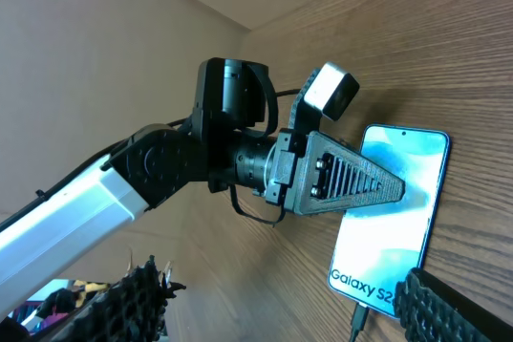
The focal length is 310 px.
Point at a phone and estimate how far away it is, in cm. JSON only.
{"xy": [385, 230], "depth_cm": 28.2}
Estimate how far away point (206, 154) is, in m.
0.284
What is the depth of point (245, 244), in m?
0.530
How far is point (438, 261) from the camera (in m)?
0.241
